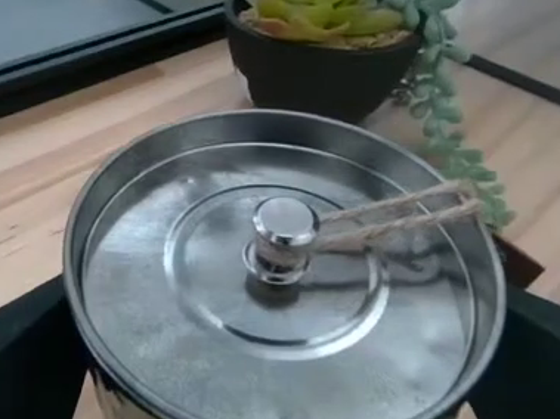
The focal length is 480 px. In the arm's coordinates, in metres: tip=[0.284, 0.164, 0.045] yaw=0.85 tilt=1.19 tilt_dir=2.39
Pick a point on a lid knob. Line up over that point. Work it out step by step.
Lid knob: pixel (284, 217)
Where the gripper would land: (271, 288)
Offset right in the picture ≈ -0.002 m
Offset up in the picture ≈ -0.006 m (measured in the arm's xy plane; from this camera angle, the point appears above the landing spot)
Picture right, in the arm's axes = (cos(yaw), sin(yaw)) = (cos(0.85), sin(0.85)) = (0.660, 0.751)
Picture up, in the arm's axes = (-sin(yaw), cos(yaw)) = (-0.751, 0.660)
Move = offset right × picture right + offset up × picture up = -0.002 × (0.660, 0.751) + (-0.006) × (-0.751, 0.660) = (0.003, -0.005) m
Target = tip + move = (0.284, 0.164) + (0.003, -0.005) = (0.287, 0.159) m
Length of the move = √(0.003² + (-0.005)²) = 0.006 m
Lined up to begin with (within 0.02 m)? 0.006 < 0.02, so yes
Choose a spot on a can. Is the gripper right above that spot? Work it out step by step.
Can: pixel (309, 362)
Where the gripper would land: (271, 288)
Offset right in the picture ≈ 0.002 m
Offset up in the picture ≈ -0.027 m
Picture right, in the arm's axes = (cos(yaw), sin(yaw)) = (cos(0.85), sin(0.85)) = (0.660, 0.751)
Picture up, in the arm's axes = (-sin(yaw), cos(yaw)) = (-0.751, 0.660)
Move = offset right × picture right + offset up × picture up = 0.002 × (0.660, 0.751) + (-0.027) × (-0.751, 0.660) = (0.022, -0.016) m
Target = tip + move = (0.284, 0.164) + (0.022, -0.016) = (0.306, 0.148) m
Length of the move = √(0.022² + (-0.016)²) = 0.027 m
Lined up (within 0.02 m)? 0.027 ≥ 0.02, so no
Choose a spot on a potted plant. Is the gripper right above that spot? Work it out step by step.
Potted plant: pixel (339, 30)
Where the gripper would land: (271, 288)
Offset right in the picture ≈ 0.039 m
Offset up in the picture ≈ 0.136 m
Picture right, in the arm's axes = (cos(yaw), sin(yaw)) = (cos(0.85), sin(0.85)) = (0.660, 0.751)
Picture up, in the arm's axes = (-sin(yaw), cos(yaw)) = (-0.751, 0.660)
Move = offset right × picture right + offset up × picture up = 0.039 × (0.660, 0.751) + 0.136 × (-0.751, 0.660) = (-0.076, 0.119) m
Target = tip + move = (0.284, 0.164) + (-0.076, 0.119) = (0.208, 0.283) m
Length of the move = √((-0.076)² + 0.119²) = 0.141 m
Lined up (within 0.02 m)? 0.141 ≥ 0.02, so no
